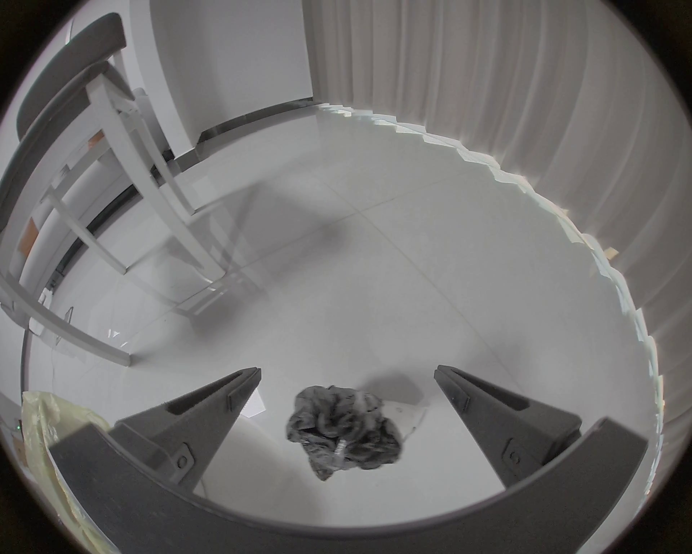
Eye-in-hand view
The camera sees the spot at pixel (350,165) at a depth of 60.2 cm.
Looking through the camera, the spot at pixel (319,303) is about 32.1 cm away.
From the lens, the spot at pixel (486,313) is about 29.1 cm away.
